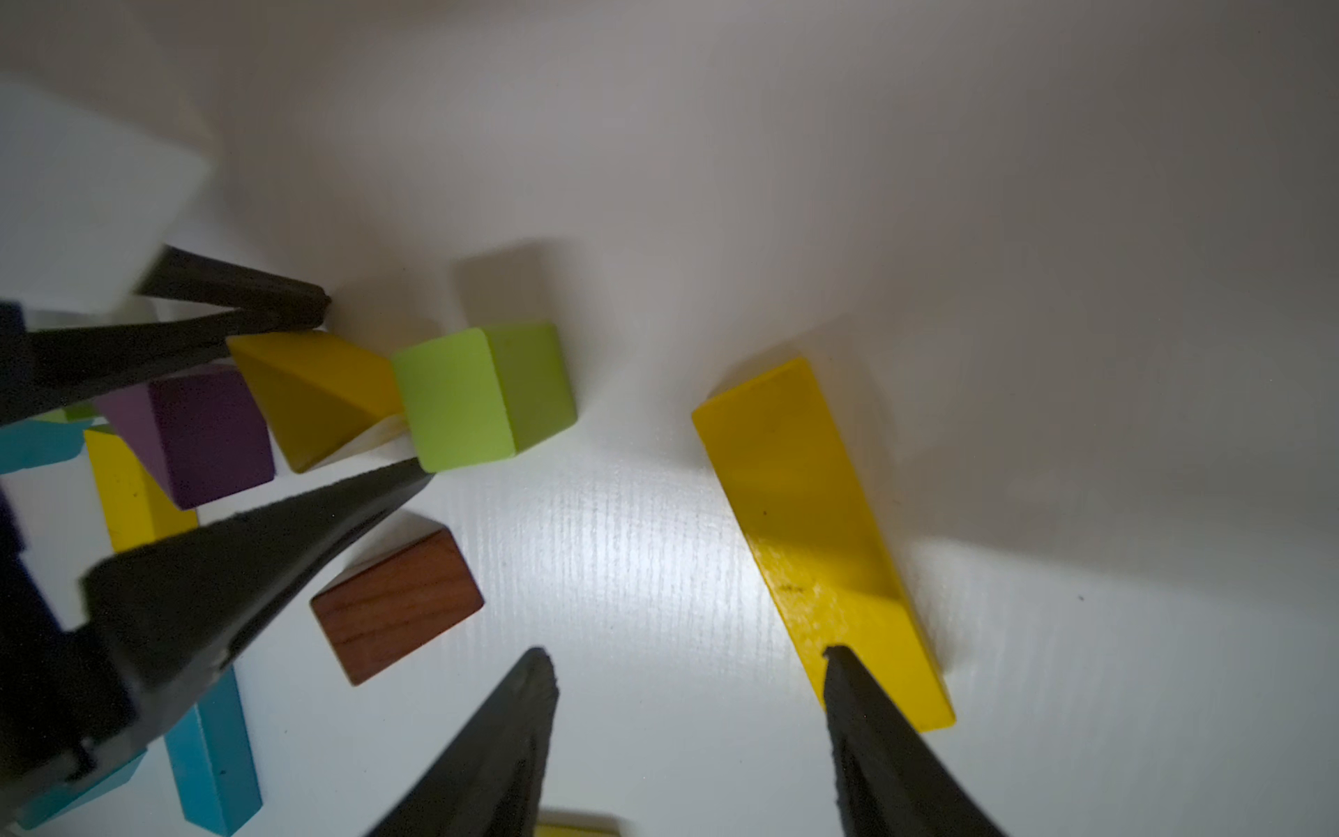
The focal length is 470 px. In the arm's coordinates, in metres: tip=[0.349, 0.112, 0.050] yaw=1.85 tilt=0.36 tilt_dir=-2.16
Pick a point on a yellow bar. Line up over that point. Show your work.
Yellow bar: at (804, 506)
Spot straight below the gripper: (718, 566)
Gap right in the image ≈ 0.022 m
Gap up in the image ≈ 0.027 m
Image right, in the arm's axes = (cos(yaw), sin(yaw)) = (cos(1.85), sin(1.85)) = (-0.276, 0.961)
Image up, in the arm's axes = (-sin(yaw), cos(yaw)) = (-0.961, -0.276)
Move = gap right × image right + gap up × image up = 0.022 × (-0.276, 0.961) + 0.027 × (-0.961, -0.276) = (-0.032, 0.014) m
Goal = tip + move = (0.349, 0.112) + (-0.032, 0.014) = (0.317, 0.126) m
Length of the move = √((-0.032)² + 0.014²) = 0.035 m
Lined up already (within 0.02 m)? 0.035 ≥ 0.02, so no
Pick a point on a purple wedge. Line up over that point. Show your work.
Purple wedge: at (202, 434)
Spot straight below the gripper: (718, 566)
Gap right in the image ≈ -0.172 m
Gap up in the image ≈ 0.029 m
Image right, in the arm's axes = (cos(yaw), sin(yaw)) = (cos(1.85), sin(1.85)) = (-0.276, 0.961)
Image up, in the arm's axes = (-sin(yaw), cos(yaw)) = (-0.961, -0.276)
Move = gap right × image right + gap up × image up = -0.172 × (-0.276, 0.961) + 0.029 × (-0.961, -0.276) = (0.020, -0.173) m
Goal = tip + move = (0.349, 0.112) + (0.020, -0.173) = (0.369, -0.061) m
Length of the move = √(0.020² + (-0.173)²) = 0.174 m
Lined up already (within 0.02 m)? 0.174 ≥ 0.02, so no
